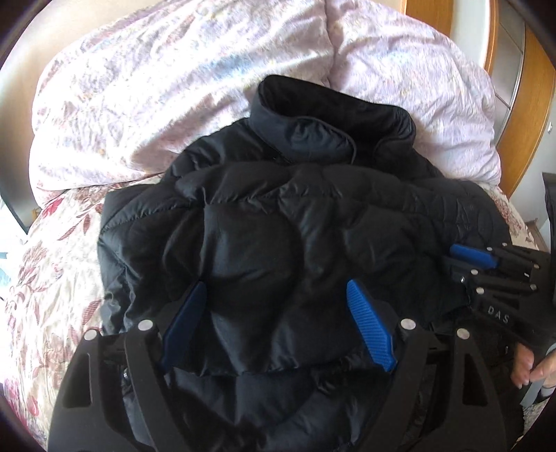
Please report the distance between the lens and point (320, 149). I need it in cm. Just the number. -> 20.0
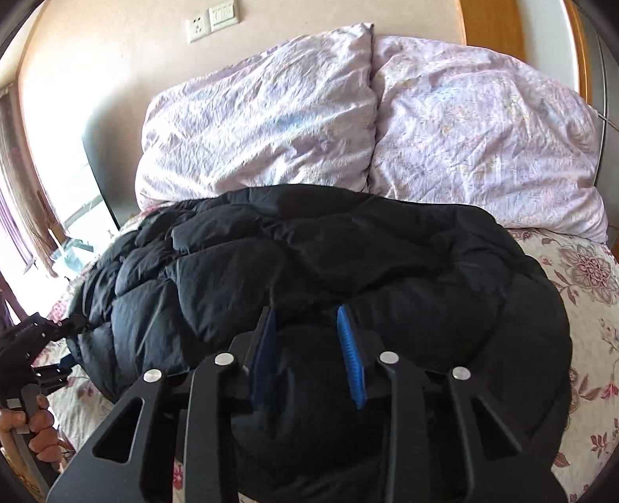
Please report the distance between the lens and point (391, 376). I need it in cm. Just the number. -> 6.6
